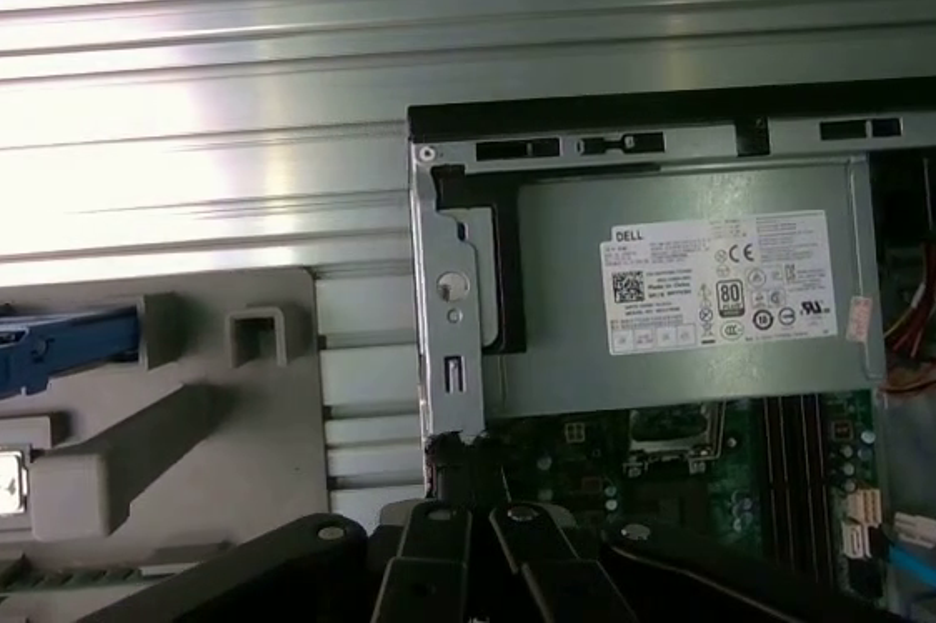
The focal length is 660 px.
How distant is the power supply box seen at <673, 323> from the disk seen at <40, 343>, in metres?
about 0.226 m

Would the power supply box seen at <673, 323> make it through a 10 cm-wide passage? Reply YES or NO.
YES

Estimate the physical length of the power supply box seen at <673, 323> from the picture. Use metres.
about 0.118 m

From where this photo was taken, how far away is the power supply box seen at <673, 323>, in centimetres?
about 21.6 cm

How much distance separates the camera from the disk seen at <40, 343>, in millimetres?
about 242 mm

